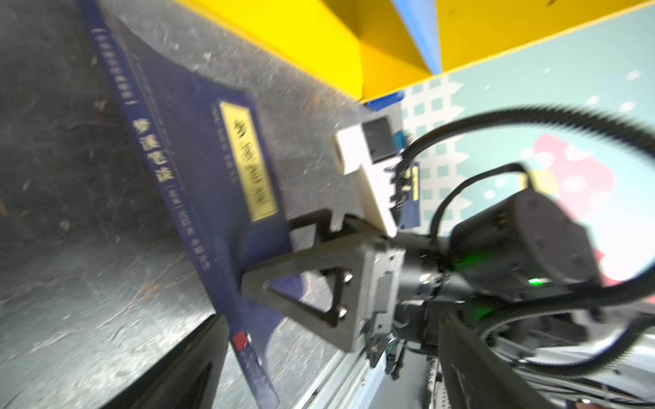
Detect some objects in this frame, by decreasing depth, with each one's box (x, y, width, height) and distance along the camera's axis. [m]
blue object: [365, 91, 39, 20]; 0.452 m
yellow shelf: [177, 0, 478, 102]; 0.413 m
blue object: [392, 0, 51, 75]; 0.237 m

